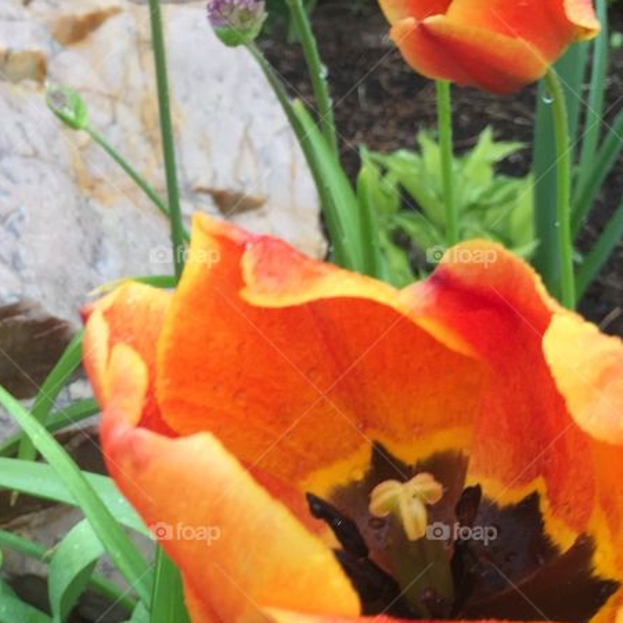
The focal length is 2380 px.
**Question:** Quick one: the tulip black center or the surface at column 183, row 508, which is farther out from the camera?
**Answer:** the tulip black center

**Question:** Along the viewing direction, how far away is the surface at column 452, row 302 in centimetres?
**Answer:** ~39.7cm

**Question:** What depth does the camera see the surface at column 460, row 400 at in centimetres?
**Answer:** ~43.0cm

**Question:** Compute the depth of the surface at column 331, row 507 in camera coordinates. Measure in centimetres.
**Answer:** ~42.1cm

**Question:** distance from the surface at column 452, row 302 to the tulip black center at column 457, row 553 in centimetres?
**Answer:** ~4.8cm

